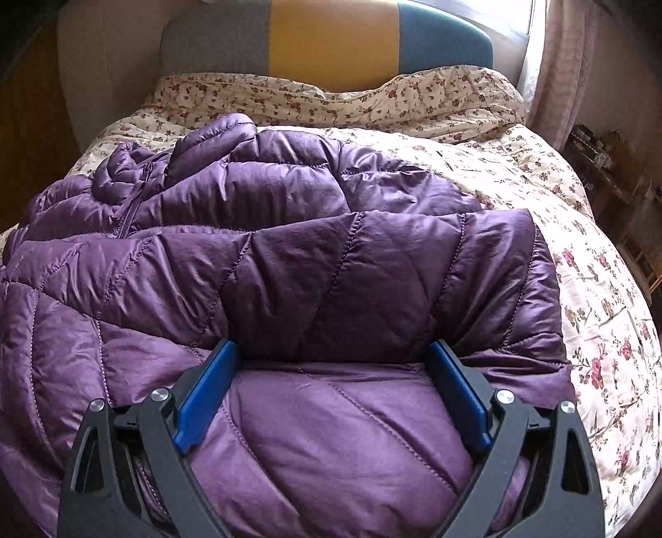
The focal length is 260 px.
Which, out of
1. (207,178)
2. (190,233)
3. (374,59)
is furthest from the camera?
(374,59)

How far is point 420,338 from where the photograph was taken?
102mm

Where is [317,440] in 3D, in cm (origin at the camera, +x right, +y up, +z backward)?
(-0.3, -5.0, -6.6)

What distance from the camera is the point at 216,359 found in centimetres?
8.5

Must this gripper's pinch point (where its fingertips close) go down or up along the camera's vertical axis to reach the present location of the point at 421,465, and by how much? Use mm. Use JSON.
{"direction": "down", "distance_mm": 19}

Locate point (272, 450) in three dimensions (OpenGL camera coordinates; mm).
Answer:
(-17, -54, -64)

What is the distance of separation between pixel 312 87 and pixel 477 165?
0.441 meters

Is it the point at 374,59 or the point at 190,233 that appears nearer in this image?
the point at 190,233

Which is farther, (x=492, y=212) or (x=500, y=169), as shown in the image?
(x=500, y=169)

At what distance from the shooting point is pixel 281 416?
0.075 metres

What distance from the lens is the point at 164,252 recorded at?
0.345 ft

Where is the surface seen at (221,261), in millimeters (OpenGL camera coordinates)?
(-46, 7, -105)

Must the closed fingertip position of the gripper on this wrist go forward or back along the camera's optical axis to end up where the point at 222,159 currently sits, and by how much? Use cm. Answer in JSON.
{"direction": "forward", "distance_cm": 2.4}

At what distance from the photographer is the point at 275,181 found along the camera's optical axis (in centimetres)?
13.6

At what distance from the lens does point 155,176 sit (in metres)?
0.151

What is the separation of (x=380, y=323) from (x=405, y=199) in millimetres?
79

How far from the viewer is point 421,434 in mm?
65

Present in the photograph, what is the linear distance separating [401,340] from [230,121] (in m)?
0.206

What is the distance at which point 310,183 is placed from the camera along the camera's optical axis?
0.138 meters

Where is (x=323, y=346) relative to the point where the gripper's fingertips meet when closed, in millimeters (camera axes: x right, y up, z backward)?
(-3, 8, 28)

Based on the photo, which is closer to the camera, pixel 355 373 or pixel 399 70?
pixel 355 373

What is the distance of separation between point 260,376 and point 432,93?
81.5cm

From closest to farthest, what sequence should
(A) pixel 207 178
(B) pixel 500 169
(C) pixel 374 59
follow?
1. (A) pixel 207 178
2. (B) pixel 500 169
3. (C) pixel 374 59

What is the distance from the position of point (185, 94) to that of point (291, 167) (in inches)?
27.62

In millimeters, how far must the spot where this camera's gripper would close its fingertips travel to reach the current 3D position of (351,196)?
83

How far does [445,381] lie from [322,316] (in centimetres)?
5.5

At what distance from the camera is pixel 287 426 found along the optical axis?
2.80 inches
